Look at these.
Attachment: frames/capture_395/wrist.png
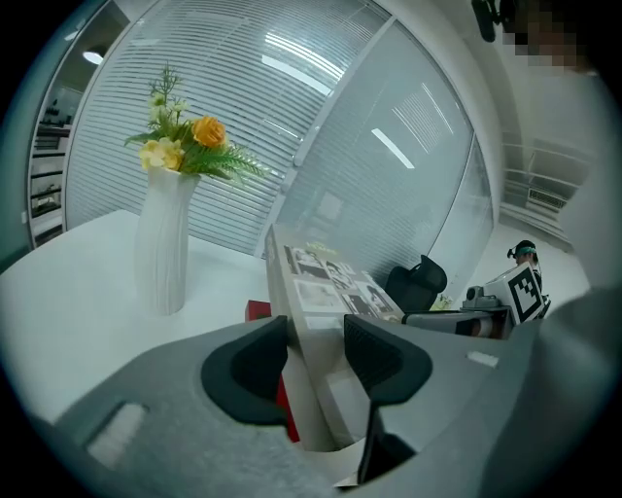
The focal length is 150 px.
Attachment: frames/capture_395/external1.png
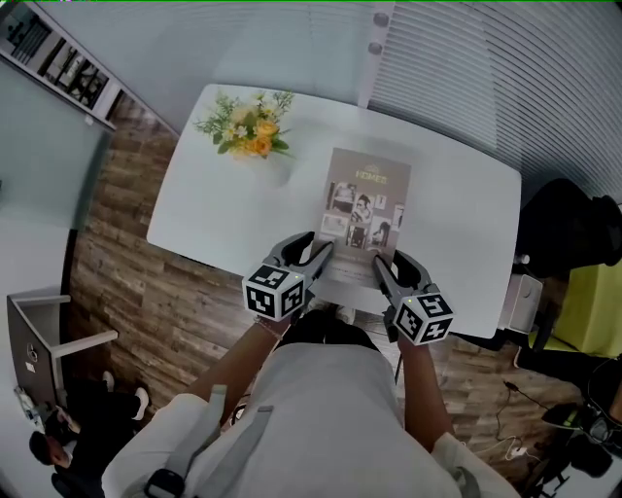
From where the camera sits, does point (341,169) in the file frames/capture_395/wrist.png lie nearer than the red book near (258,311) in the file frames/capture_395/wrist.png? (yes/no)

No

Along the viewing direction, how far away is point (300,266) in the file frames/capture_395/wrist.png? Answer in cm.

About 13.6 centimetres

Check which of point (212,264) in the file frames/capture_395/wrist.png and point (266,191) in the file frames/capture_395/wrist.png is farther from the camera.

Point (266,191) in the file frames/capture_395/wrist.png

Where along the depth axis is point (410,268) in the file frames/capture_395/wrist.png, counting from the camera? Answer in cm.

About 92.4 centimetres

